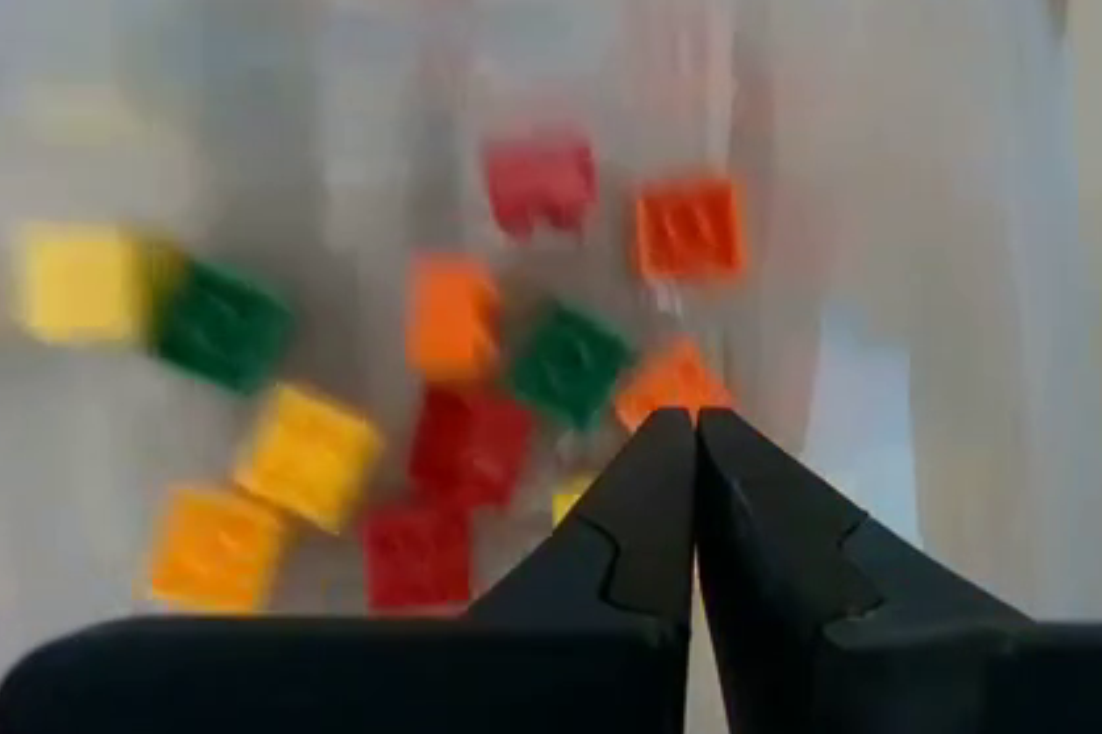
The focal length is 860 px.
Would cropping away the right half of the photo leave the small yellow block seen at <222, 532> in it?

Yes

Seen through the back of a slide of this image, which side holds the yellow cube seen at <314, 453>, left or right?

Right

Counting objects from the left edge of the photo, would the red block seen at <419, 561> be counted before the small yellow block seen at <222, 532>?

No

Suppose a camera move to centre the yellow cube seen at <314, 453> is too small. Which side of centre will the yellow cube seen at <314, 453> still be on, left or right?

Left

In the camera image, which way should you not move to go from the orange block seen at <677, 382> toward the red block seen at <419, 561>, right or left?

Right

